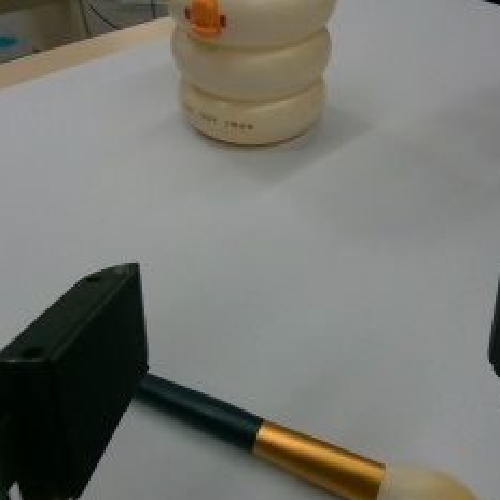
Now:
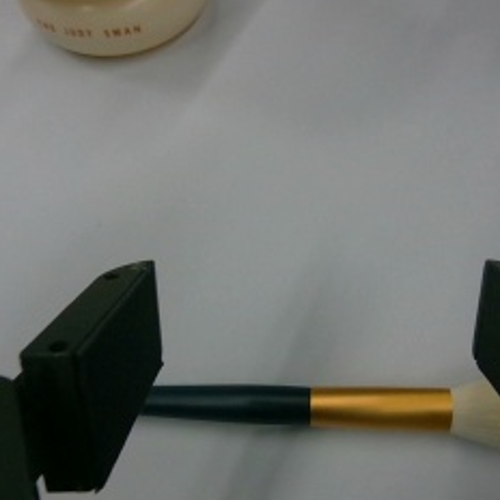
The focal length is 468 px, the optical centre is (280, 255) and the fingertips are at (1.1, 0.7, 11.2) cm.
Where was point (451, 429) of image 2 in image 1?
out of view
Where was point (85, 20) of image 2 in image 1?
[216, 110]
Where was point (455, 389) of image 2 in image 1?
[390, 466]
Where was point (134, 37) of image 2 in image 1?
[246, 132]
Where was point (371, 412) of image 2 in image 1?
[308, 458]
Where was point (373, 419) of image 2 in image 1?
[307, 465]
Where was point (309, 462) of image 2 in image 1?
[248, 488]
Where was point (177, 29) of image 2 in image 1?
[284, 136]
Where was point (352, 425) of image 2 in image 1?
[287, 465]
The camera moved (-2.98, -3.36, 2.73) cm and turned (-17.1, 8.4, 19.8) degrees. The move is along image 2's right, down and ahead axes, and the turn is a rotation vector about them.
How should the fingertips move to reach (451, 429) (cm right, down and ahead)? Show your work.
In image 1: out of view, so can't triangulate
Estimated depth: about 15.1 cm
Right of the camera = (x - centre x) * depth / focal length = (451 - 280) * 15.1 / 468 = 5.5 cm
Down from the camera = (y - centre y) * depth / focal length = (429 - 255) * 15.1 / 468 = 5.6 cm
From the fingertips = (right, down, depth) - fingertips = (5.5, 5.6, 15.1) - (1.1, 0.7, 11.2) = (4.4, 4.9, 3.9) cm
Would the fingertips close on that exact spot? no
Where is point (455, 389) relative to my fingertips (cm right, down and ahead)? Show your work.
In image 1: (390, 466)
Lens distortion: small
Without the rotation = (390, 466) rotated by (17.1, -8.4, -19.8) degrees = (351, 280)
Disparity in y = 280 - 389 = -109 px
Pixels from centre = 280 - 255 = 25 px
Depth = (focal length * move down - pixels from centre * move ahead) / disparity = (468 * (-3.36) - 25 * 2.73) / (-109) = (-1572.48 - 68.25) / (-109) = -1640.73 / (-109) = 15.1 cm
Right of the camera = (x - centre x) * depth / focal length = (455 - 280) * 15.1 / 468 = 5.6 cm
Down from the camera = (y - centre y) * depth / focal length = (389 - 255) * 15.1 / 468 = 4.3 cm
From the fingertips = (right, down, depth) - fingertips = (5.6, 4.3, 15.1) - (1.1, 0.7, 11.2) = (4.5, 3.6, 3.9) cm
Would the fingertips close on that exact spot? no
